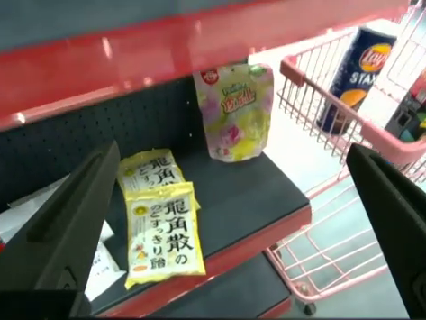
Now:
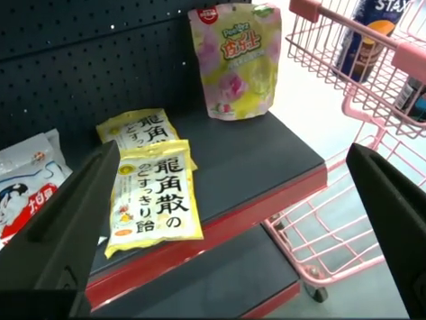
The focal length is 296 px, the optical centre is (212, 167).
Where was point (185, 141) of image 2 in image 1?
[190, 184]
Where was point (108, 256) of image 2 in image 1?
[127, 288]
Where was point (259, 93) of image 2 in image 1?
[254, 138]
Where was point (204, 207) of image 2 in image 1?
[207, 245]
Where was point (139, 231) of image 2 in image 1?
[152, 267]
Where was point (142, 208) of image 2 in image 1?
[155, 247]
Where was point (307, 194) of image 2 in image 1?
[294, 230]
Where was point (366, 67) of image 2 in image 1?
[343, 124]
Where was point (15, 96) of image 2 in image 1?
[47, 148]
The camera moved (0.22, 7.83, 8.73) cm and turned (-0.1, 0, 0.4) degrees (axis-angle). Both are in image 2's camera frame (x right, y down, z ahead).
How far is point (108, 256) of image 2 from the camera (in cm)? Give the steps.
Same point in image 1: (127, 288)
Lens distortion: small
Corrected for the turn = (127, 288) rotated by (0.1, 0, -0.4) degrees = (128, 288)
Shift in y = 288 - 256 = 32 px
Pixels from centre = 288 - 167 = 121 px
Depth = (focal length × move down - pixels from centre × move ahead) / shift = (296 × 7.83 - 121 × 8.73) / 32 = (2317.68 - 1056.33) / 32 = 1261.35 / 32 = 39.4 cm
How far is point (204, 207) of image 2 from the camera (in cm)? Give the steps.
Same point in image 1: (207, 245)
Lens distortion: small
Corrected for the turn = (207, 245) rotated by (0.1, 0, -0.4) degrees = (208, 244)
Shift in y = 244 - 207 = 37 px
Pixels from centre = 244 - 167 = 77 px
Depth = (focal length × move down - pixels from centre × move ahead) / shift = (296 × 7.83 - 77 × 8.73) / 37 = (2317.68 - 672.21) / 37 = 1645.47 / 37 = 44.5 cm
